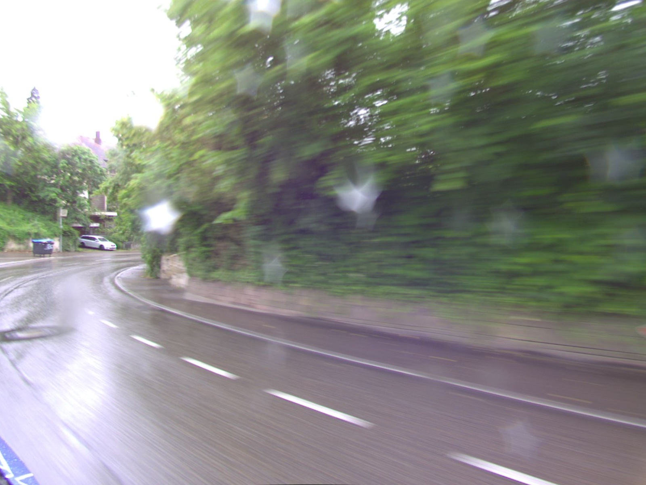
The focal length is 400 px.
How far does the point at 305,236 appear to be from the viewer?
26.7ft

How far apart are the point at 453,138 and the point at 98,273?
22315 millimetres

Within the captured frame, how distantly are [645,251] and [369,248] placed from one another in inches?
146

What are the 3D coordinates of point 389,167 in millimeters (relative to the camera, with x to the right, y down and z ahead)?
(922, -1008, 5634)

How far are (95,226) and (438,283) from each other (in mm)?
51709

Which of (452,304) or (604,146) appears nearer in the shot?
(604,146)

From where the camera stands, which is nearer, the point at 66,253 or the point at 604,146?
the point at 604,146

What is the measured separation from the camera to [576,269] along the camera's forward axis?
5057 millimetres

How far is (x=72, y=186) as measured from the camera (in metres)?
39.7

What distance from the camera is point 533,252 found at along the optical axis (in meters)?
5.31

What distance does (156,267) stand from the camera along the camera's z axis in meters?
18.2

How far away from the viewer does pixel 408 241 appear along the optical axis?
657cm

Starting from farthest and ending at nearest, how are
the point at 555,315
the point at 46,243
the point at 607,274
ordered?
the point at 46,243 → the point at 555,315 → the point at 607,274

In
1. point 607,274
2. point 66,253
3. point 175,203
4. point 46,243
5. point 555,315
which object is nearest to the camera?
point 607,274

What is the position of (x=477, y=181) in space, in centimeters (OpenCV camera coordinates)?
(206, -79, 543)

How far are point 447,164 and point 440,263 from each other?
1597 mm

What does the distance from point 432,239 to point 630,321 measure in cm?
273

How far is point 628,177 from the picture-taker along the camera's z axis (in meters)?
4.46

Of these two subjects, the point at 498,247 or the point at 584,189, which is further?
the point at 498,247

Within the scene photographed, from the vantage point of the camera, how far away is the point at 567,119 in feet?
15.1

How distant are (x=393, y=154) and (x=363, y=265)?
2196 mm

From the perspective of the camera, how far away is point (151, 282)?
53.4 feet

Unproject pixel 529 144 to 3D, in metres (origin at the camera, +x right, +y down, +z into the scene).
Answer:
(2.50, -1.16, 4.97)
